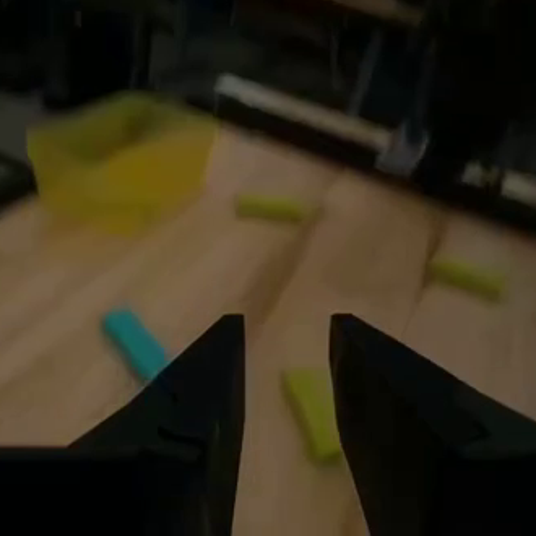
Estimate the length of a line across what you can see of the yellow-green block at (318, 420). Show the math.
Actual size ≈ 7.0 cm
Opposite edges: (302, 369), (332, 460)
Size in the image = √((332 − 302)² + (460 − 369)²) = 96 px
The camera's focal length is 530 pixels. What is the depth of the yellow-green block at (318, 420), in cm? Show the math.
Distance from the camera = focal length × actual size / size in the image = 530 × 7.0 / 96 = 38.6 cm
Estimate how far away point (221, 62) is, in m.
3.47
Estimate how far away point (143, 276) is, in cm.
46.9
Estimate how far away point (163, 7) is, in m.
3.48
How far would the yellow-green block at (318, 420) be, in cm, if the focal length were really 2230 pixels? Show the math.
Distance from the camera = focal length × actual size / size in the image = 2230 × 7.0 / 96 = 162.6 cm
